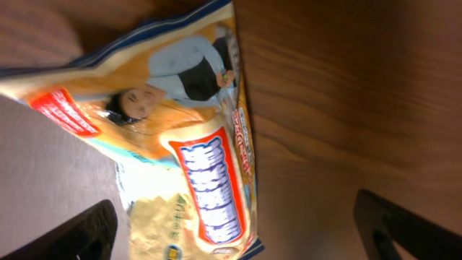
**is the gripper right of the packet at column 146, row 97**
Yes.

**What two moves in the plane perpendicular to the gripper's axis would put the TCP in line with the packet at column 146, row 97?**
1.6 inches left, 1.4 inches up.

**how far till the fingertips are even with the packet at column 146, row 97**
Approximately 1.6 inches.

